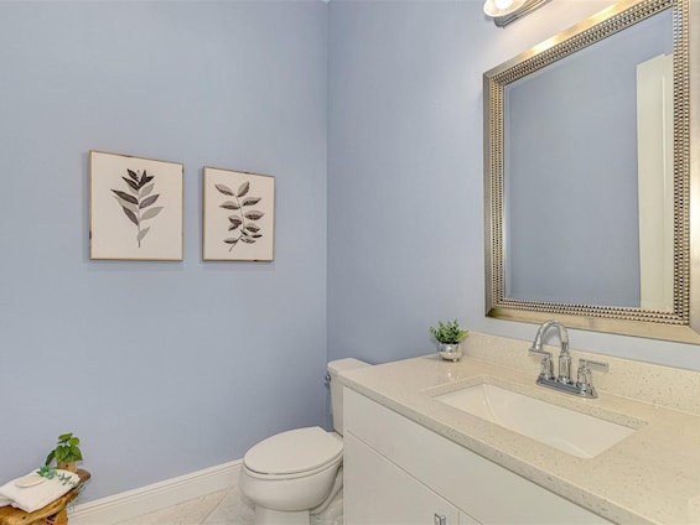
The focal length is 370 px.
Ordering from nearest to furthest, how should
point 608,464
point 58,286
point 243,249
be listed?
point 608,464, point 58,286, point 243,249

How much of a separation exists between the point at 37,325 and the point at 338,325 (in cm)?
145

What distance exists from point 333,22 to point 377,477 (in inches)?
95.8

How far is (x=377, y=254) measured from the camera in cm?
193

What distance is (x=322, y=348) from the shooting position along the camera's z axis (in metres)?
2.33

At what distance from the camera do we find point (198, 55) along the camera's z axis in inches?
74.9

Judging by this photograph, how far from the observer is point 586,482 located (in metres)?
0.62

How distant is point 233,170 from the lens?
2.00 meters

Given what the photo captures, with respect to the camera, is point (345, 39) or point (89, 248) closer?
point (89, 248)

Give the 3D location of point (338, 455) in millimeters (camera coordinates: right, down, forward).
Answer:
(-48, 800, 1531)

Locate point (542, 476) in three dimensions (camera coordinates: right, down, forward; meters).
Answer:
(0.34, 0.38, 0.66)

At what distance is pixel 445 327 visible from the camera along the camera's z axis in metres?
1.49

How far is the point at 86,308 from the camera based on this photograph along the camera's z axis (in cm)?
162

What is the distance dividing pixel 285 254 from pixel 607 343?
161 centimetres

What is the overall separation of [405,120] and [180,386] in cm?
172

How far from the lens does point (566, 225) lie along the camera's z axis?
1.19 metres

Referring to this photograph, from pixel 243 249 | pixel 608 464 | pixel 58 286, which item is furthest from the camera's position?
pixel 243 249

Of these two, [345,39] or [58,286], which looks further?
[345,39]

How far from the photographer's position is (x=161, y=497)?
1763mm

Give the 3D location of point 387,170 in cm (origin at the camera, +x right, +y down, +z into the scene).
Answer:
(18, -46, 186)

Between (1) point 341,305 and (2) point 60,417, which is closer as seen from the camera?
(2) point 60,417

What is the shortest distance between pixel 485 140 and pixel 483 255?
0.43 meters

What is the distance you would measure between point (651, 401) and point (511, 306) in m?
0.44
